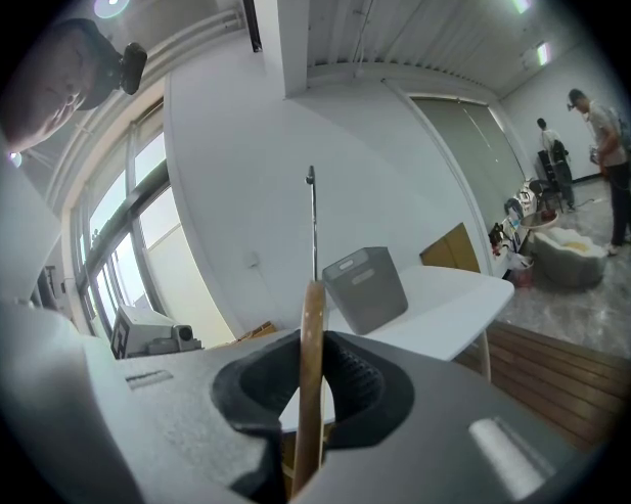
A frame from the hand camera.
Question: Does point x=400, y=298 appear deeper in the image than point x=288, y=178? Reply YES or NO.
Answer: NO

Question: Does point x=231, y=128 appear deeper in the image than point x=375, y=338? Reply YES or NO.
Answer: YES

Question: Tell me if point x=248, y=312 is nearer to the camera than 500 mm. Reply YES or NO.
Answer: NO

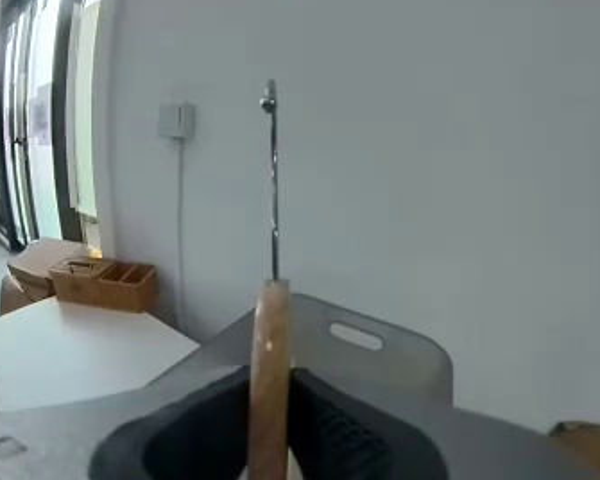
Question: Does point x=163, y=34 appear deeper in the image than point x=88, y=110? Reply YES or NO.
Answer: NO

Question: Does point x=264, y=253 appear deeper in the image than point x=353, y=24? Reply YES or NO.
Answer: YES

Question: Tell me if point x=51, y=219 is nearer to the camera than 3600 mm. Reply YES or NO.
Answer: YES

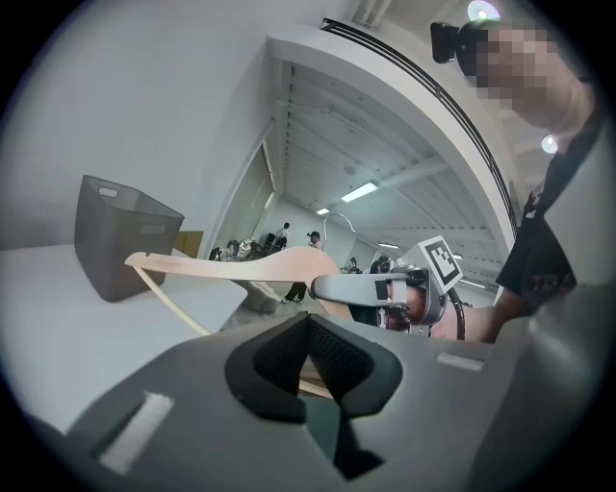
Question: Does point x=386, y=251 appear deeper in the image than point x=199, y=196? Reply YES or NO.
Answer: YES

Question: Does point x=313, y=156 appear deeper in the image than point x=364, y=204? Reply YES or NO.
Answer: NO

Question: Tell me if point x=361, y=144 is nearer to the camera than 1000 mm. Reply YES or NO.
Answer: NO

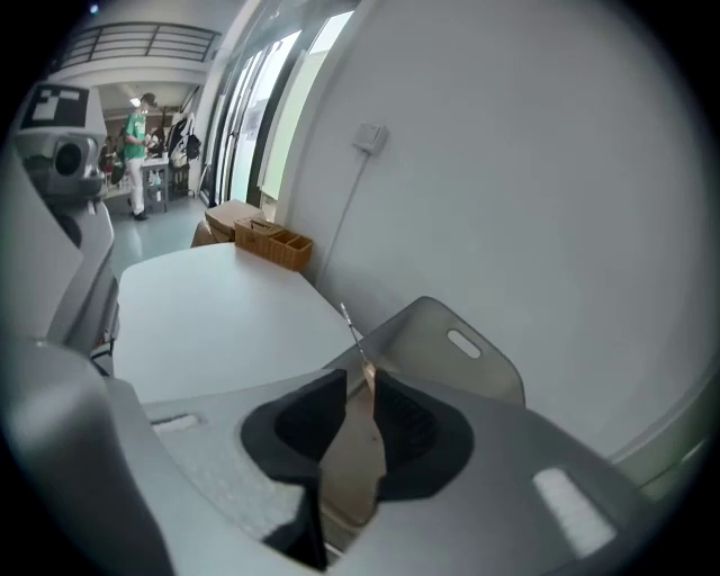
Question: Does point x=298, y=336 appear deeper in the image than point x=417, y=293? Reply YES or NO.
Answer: NO

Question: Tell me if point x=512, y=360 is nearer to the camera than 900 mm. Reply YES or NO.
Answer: YES

